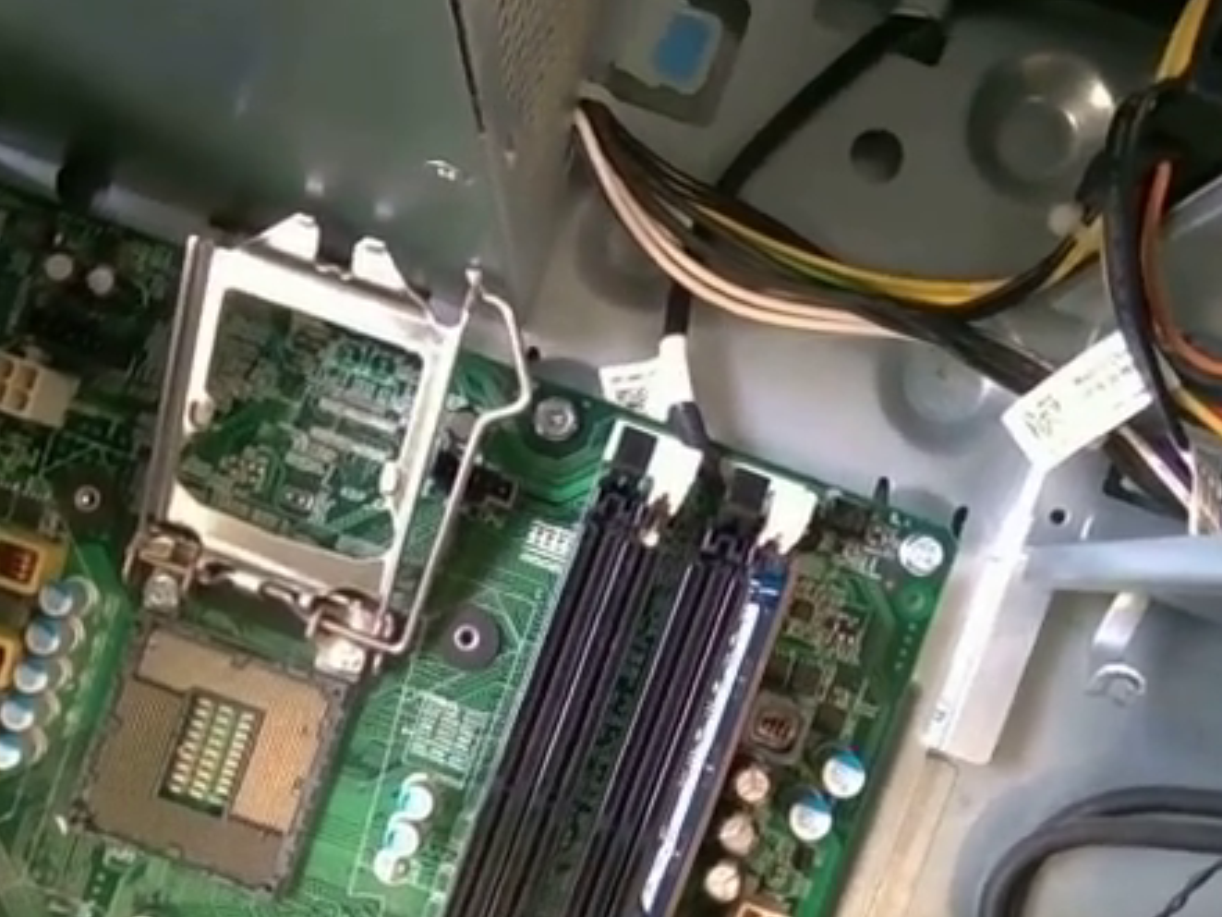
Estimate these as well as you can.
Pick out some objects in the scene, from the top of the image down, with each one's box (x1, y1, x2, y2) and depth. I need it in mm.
- black cable: [1103, 86, 1189, 454], 153 mm
- silver metal CPU bracket: [130, 216, 529, 654], 197 mm

